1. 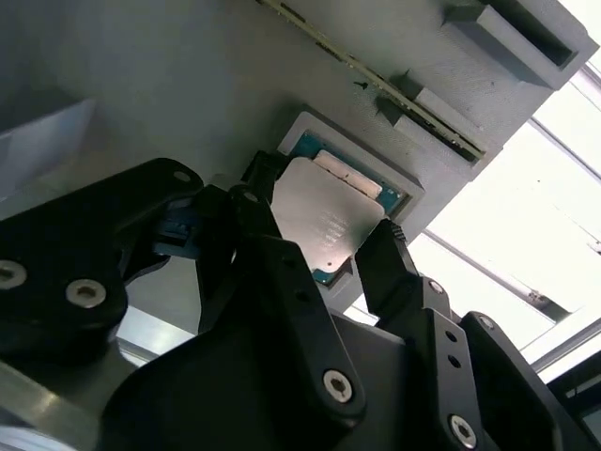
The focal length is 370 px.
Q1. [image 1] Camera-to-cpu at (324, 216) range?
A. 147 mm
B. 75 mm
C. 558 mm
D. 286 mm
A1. A.

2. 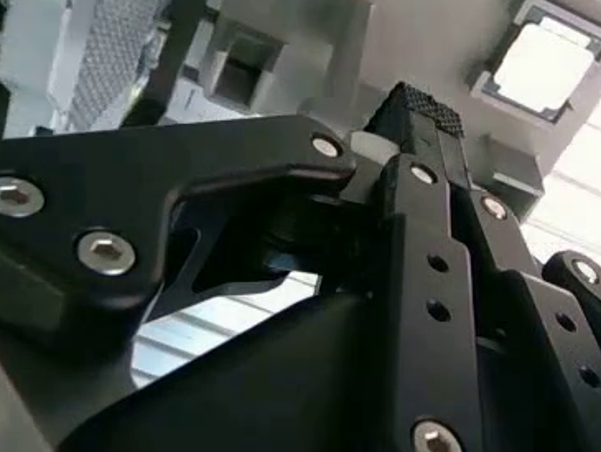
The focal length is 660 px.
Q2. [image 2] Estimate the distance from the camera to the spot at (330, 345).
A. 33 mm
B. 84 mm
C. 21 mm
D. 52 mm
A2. B.

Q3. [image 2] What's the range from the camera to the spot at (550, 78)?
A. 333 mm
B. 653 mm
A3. A.

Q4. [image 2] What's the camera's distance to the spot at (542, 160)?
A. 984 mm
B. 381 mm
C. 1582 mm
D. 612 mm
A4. B.

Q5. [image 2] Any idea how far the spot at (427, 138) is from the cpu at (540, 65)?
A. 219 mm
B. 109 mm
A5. A.

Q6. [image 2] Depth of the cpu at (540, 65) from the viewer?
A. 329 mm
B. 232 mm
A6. A.

